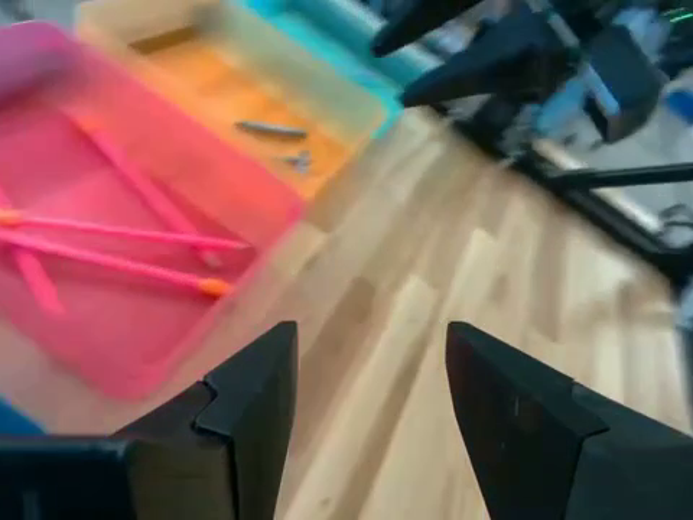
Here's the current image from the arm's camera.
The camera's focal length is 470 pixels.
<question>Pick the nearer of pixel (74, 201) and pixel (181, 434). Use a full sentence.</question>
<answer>Out of pixel (74, 201) and pixel (181, 434), closest to the camera is pixel (181, 434).</answer>
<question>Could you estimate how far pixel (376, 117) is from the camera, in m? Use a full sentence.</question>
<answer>Pixel (376, 117) appears at a camera distance of 0.518 m.</answer>
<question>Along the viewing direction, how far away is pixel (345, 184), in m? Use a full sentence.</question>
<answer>Pixel (345, 184) lies at roughly 0.503 m from the camera.</answer>
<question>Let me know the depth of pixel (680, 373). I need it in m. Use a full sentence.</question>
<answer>The camera sees pixel (680, 373) at a depth of 0.571 m.</answer>
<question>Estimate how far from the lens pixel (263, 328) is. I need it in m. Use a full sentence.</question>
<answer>The image puts pixel (263, 328) at a depth of 0.350 m.</answer>
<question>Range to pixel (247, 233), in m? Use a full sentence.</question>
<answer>By my estimate, pixel (247, 233) is 0.390 m from the camera.</answer>
